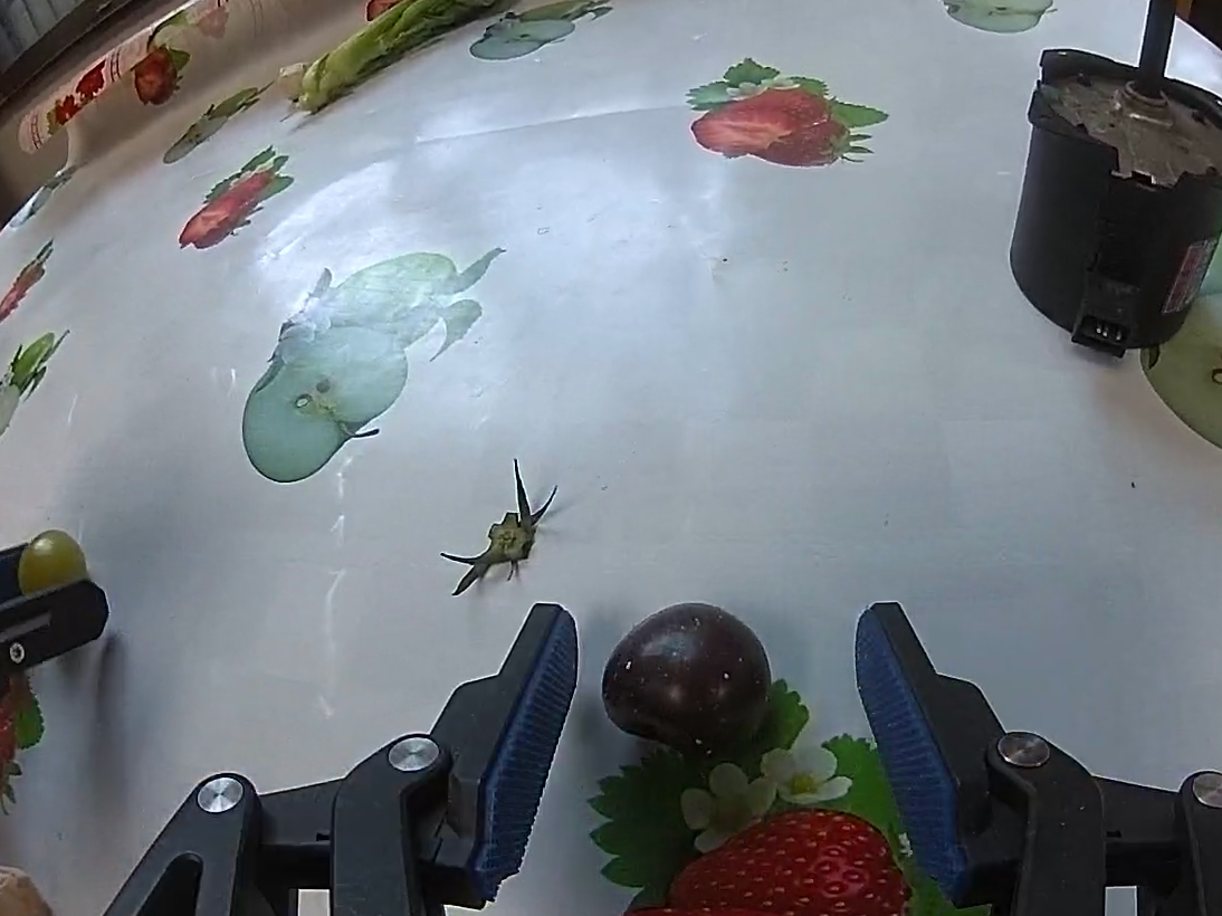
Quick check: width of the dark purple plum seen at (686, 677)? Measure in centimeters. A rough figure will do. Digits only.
3
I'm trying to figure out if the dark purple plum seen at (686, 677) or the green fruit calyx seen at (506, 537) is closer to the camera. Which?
dark purple plum
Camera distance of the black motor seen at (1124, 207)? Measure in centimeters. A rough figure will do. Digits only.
13
